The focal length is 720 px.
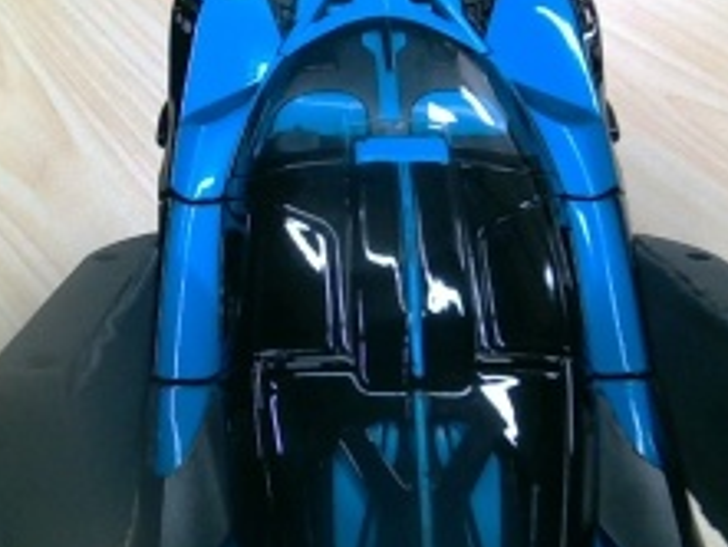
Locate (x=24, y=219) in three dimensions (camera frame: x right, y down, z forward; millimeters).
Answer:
(-113, -18, 231)

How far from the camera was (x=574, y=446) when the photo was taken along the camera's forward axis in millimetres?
77

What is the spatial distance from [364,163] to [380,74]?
0.014 metres

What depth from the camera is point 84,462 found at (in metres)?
0.066

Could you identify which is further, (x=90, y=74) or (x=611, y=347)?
(x=90, y=74)

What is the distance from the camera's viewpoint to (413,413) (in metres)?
0.075

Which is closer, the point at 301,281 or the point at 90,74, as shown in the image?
the point at 301,281

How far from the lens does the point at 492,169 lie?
3.28 inches

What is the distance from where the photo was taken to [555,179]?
0.086 metres

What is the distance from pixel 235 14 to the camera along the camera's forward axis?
0.092 meters

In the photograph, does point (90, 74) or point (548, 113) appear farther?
point (90, 74)

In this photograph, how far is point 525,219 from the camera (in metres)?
0.082

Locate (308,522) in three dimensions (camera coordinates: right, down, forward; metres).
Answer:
(-0.006, 0.025, 0.074)

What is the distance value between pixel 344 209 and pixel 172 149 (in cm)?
2.4

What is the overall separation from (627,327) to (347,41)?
48 millimetres

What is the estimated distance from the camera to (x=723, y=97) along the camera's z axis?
0.249 meters

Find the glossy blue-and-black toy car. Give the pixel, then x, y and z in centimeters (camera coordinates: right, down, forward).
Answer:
[396, 255], at (0.3, -0.2, 7.8)

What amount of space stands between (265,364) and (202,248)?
1.5cm
